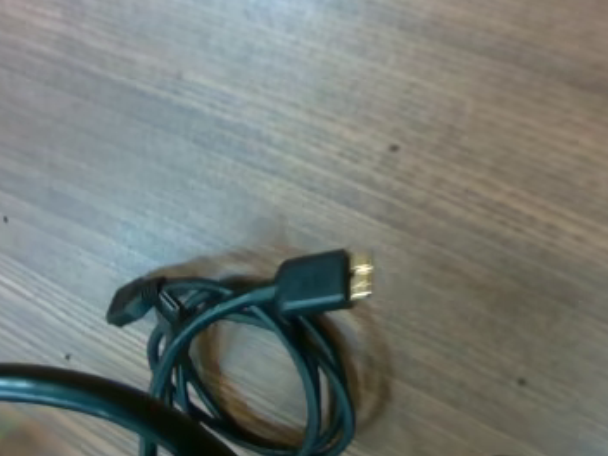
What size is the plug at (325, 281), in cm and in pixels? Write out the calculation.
Physical size ≈ 4.1 cm
Edges: (275, 291), (372, 273)
Size in the image = √((372 − 275)² + (291 − 273)²) = 99 px
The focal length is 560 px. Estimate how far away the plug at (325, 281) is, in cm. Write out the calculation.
Depth = focal length × physical size ÷ size in the image = 560 × 4.1 ÷ 99 = 23.2 cm
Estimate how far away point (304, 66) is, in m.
0.210
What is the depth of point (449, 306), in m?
0.224
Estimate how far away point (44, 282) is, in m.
0.310
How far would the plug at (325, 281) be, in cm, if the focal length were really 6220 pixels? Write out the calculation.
Depth = focal length × physical size ÷ size in the image = 6220 × 4.1 ÷ 99 = 257.6 cm
